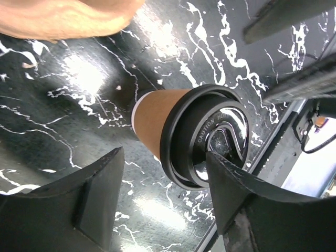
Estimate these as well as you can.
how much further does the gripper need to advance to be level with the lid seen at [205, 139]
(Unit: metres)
0.006 metres
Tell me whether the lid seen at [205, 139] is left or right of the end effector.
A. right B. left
A
